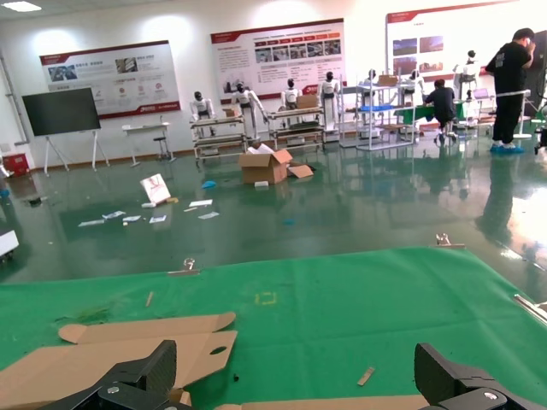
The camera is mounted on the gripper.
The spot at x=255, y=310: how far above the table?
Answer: 0.0cm
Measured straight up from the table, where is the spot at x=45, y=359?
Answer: 2.1cm
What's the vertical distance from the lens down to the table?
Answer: 34.6cm
